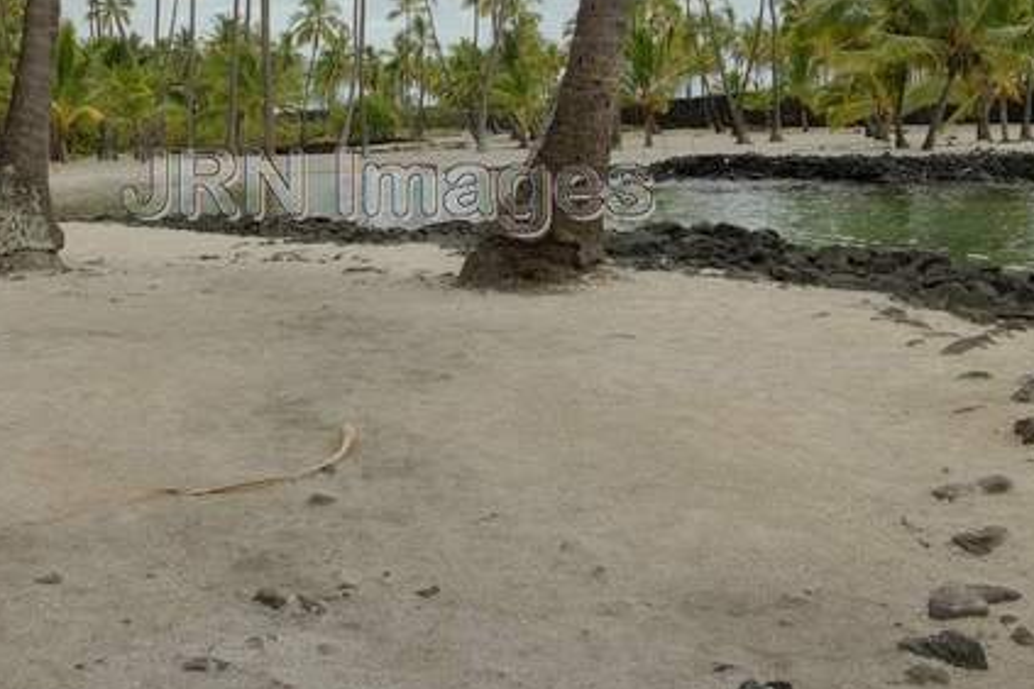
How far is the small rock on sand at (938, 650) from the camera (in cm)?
268.2
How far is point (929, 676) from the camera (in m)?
2.580
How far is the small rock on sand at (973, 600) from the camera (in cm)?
293.2
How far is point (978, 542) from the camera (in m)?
3.344
